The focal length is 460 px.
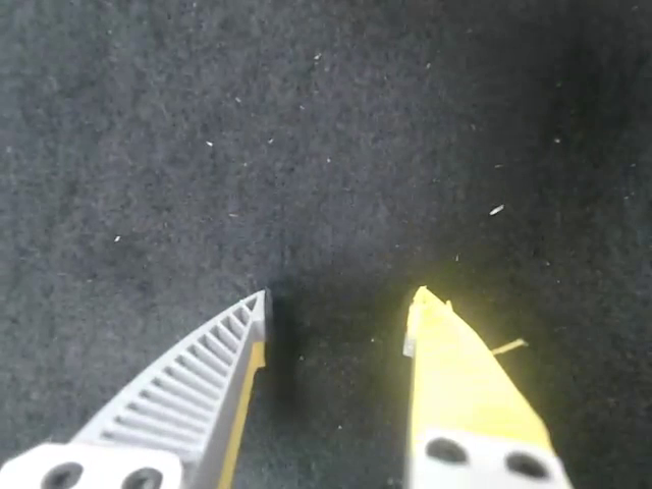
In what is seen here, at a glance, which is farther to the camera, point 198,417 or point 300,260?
point 300,260

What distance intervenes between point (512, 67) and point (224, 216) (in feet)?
0.28

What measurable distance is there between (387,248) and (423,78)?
0.152ft

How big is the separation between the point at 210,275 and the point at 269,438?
0.155 feet

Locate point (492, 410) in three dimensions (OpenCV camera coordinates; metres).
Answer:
(0.032, 0.031, 0.084)

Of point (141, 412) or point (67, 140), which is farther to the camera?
point (67, 140)

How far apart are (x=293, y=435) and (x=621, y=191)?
0.11 m

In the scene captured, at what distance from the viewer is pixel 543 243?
4.88 inches

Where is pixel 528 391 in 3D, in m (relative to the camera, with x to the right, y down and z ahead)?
(0.057, 0.041, 0.124)

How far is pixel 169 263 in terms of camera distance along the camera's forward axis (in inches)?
5.07

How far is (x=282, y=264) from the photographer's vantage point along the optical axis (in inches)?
5.00

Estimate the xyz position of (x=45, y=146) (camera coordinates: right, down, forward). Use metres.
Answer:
(-0.075, -0.026, 0.130)

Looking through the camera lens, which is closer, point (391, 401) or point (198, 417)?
point (198, 417)

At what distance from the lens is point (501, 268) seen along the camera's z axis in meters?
0.12

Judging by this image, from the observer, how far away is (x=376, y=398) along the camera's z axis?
0.413ft

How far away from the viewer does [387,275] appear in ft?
0.41

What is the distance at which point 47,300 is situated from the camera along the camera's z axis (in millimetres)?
132

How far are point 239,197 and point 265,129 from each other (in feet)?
0.06

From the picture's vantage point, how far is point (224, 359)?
10.1 cm

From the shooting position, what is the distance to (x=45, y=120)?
129 millimetres

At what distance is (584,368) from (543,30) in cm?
9.0
